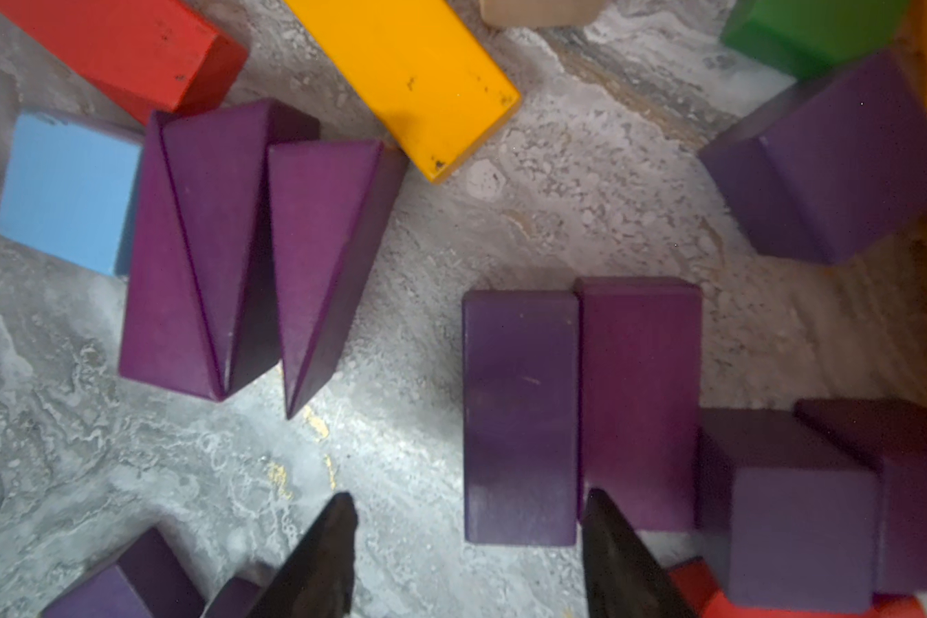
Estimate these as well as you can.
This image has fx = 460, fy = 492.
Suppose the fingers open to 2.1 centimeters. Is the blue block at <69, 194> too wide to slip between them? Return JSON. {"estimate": true}
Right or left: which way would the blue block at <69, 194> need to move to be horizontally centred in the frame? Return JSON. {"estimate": "right"}
